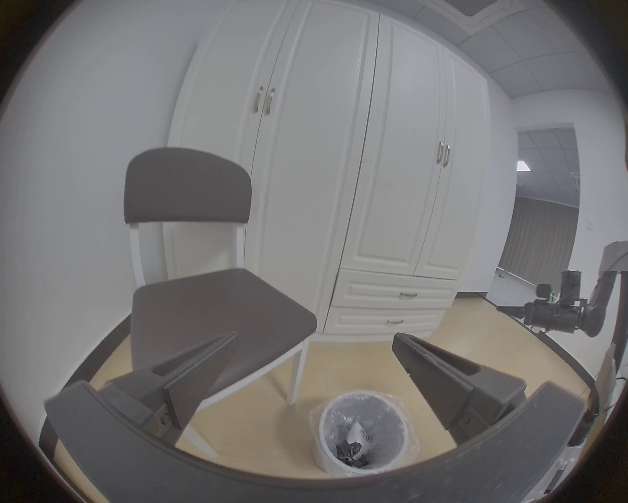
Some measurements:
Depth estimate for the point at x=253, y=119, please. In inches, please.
Roughly 19.9 in.
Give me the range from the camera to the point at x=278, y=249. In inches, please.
Roughly 26.4 in.
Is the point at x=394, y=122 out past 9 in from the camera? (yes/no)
Yes.
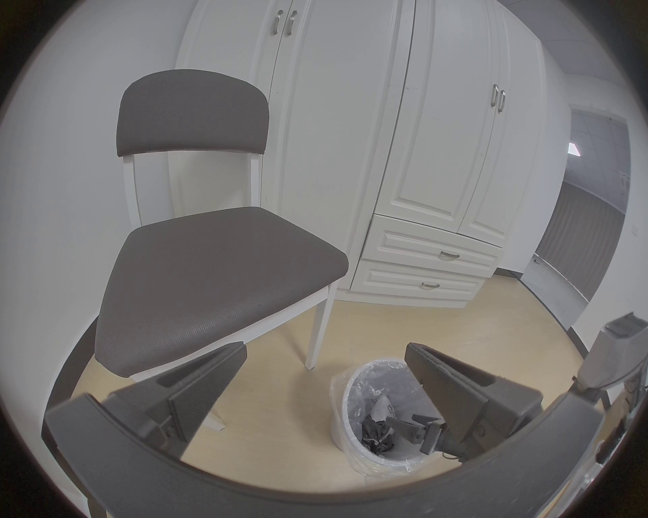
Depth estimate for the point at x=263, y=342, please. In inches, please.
Roughly 22.9 in.
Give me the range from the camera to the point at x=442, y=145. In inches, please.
Roughly 18.2 in.
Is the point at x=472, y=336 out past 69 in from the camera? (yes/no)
No.
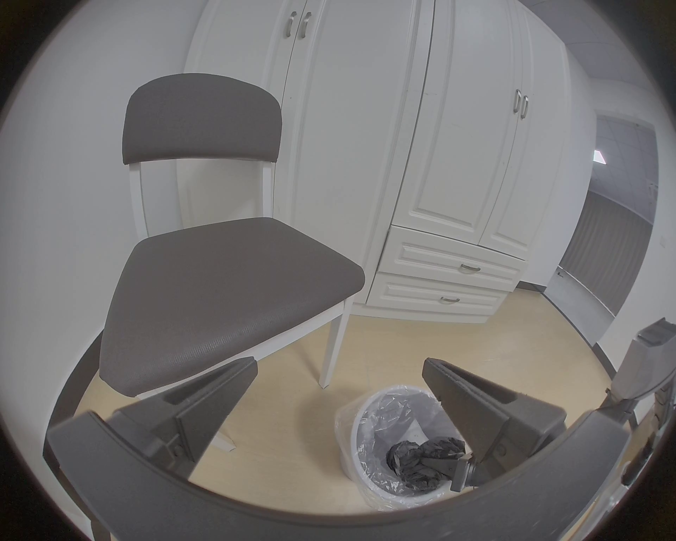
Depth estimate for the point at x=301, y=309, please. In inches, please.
Roughly 8.5 in.
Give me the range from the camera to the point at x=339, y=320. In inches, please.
Roughly 14.1 in.
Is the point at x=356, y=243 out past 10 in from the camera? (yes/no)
Yes.
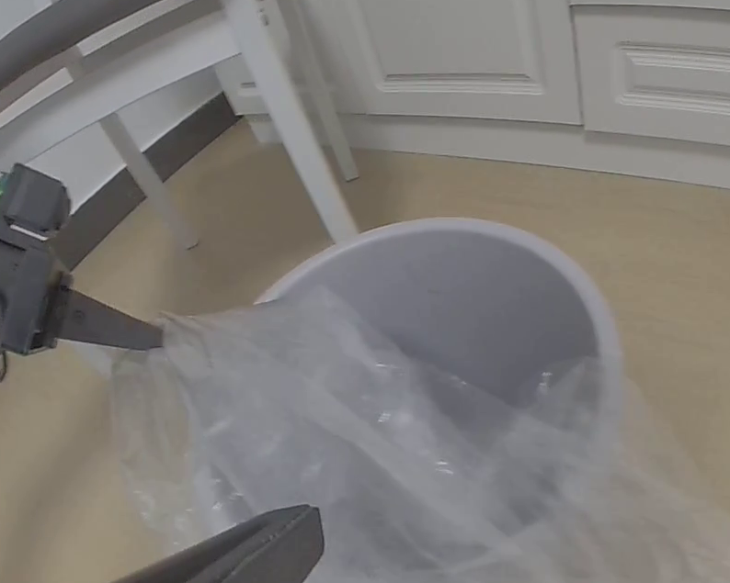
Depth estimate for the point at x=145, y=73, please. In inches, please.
Roughly 14.7 in.
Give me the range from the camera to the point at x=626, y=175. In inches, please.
Roughly 24.1 in.
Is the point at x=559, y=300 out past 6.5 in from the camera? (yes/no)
Yes.
